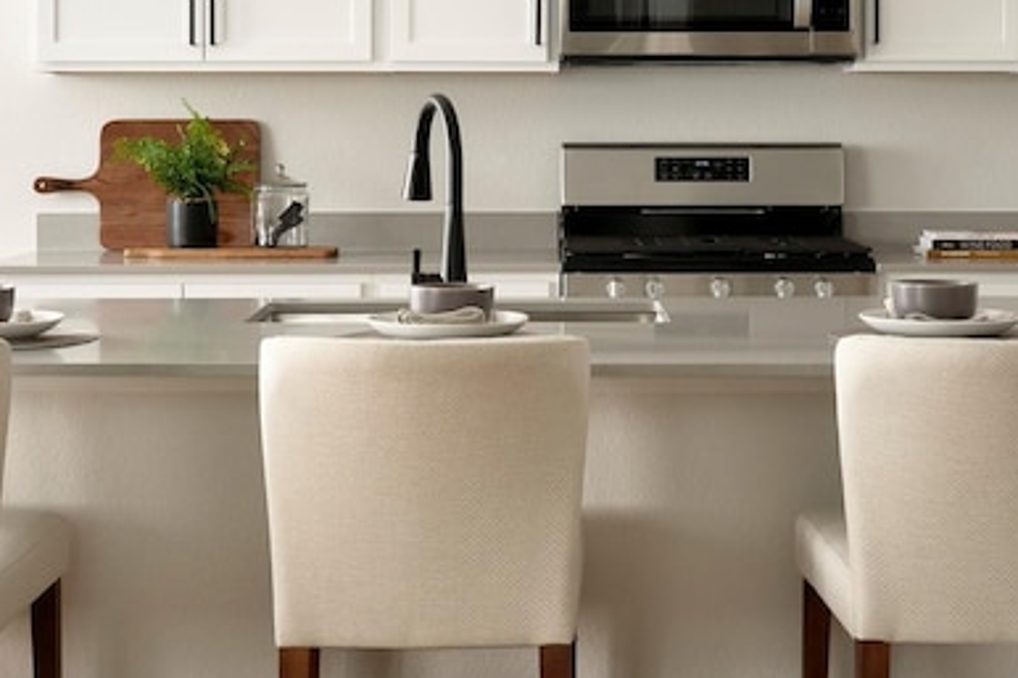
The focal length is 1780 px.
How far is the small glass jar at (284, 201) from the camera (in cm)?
446.5
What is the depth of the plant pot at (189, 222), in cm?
440.2
